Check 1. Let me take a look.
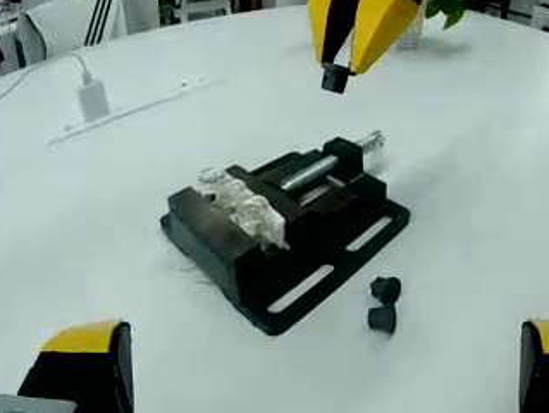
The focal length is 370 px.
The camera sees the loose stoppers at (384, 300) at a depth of 212 millimeters.
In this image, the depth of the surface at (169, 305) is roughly 223 millimeters.
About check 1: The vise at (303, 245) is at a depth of 235 millimeters.
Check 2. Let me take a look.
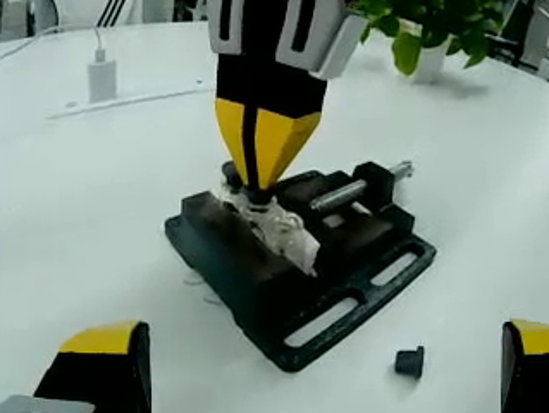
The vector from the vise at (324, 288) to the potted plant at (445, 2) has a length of 648 millimeters.
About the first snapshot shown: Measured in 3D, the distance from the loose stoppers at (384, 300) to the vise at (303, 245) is 63 millimeters.
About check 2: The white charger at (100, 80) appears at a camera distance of 399 millimeters.
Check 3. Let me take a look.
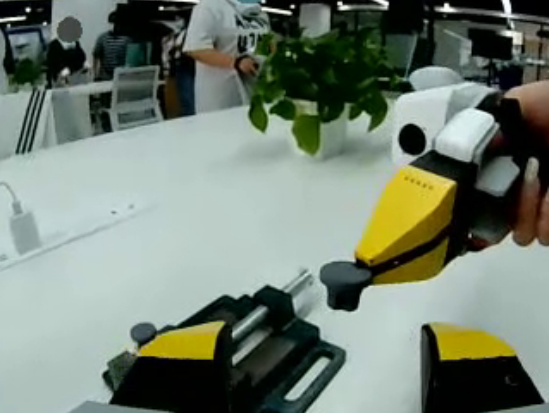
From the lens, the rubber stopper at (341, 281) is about 117 millimeters away.
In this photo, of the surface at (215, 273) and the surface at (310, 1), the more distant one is the surface at (310, 1).
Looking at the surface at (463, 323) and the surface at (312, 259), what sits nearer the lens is the surface at (463, 323).
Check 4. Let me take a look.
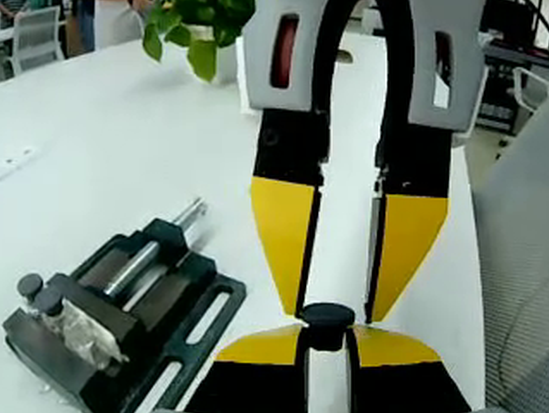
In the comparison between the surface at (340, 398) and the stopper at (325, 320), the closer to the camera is the stopper at (325, 320).
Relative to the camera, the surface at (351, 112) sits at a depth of 627 millimeters.
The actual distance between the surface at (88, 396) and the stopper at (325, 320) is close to 139 millimeters.
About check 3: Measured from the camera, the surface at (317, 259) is 424 millimeters away.
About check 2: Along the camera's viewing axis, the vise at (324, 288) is 207 millimeters out.
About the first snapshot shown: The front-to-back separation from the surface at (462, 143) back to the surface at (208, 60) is 288 millimeters.
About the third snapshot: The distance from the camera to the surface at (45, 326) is 295 millimeters.
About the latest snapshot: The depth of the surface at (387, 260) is 112 millimeters.
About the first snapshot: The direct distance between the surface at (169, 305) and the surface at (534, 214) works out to 309 millimeters.
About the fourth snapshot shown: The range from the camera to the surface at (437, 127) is 105 millimeters.
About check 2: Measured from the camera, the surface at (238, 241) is 187 millimeters away.
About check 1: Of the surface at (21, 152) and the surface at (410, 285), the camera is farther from the surface at (21, 152).
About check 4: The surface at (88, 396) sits 157 millimeters from the camera.
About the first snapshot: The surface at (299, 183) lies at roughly 263 millimeters from the camera.
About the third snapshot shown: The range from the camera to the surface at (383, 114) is 776 millimeters.
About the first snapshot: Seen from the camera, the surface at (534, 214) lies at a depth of 269 millimeters.
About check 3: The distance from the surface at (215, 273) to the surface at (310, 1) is 5691 millimeters.
